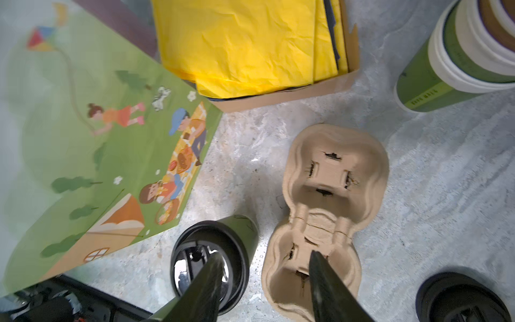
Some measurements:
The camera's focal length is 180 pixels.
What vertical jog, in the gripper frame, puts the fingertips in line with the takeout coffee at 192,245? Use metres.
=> Move the gripper 0.061 m down.
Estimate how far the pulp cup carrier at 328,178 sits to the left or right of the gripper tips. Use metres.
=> 0.087 m right, roughly.
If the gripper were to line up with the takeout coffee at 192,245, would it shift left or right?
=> Confirmed: left.
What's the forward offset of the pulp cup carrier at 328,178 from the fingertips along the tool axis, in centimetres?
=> Approximately 14.0 cm.
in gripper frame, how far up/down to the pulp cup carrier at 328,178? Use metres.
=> Go 0.042 m down.
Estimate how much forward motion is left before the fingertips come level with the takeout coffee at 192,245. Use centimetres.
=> The takeout coffee at 192,245: 6.0 cm.
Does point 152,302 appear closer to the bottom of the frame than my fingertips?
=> Yes.
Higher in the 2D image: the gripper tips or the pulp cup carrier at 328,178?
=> The pulp cup carrier at 328,178 is higher in the 2D image.
